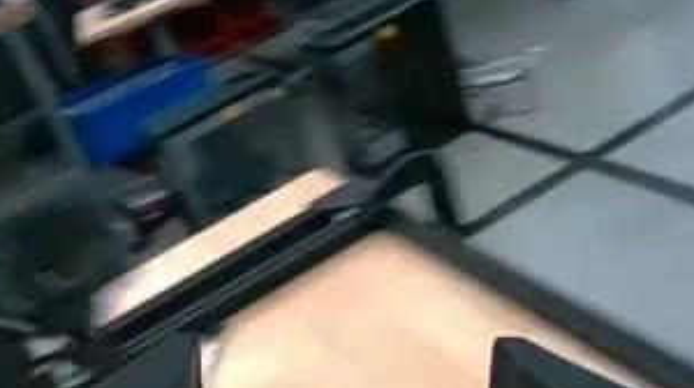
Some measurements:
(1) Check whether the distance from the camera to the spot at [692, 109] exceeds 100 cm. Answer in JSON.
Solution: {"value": true}
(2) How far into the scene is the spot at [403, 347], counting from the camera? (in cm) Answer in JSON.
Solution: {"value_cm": 56.8}
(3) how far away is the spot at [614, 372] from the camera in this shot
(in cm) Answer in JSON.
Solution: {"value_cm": 48.6}
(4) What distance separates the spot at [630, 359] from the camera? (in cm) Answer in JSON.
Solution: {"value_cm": 48.1}
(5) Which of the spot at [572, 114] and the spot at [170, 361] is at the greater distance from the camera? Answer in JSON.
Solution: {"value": "spot at [572, 114]"}
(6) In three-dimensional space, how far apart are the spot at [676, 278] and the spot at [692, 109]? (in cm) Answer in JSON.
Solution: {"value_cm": 83.5}
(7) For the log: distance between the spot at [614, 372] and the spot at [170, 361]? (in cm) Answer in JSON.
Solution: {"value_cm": 45.0}
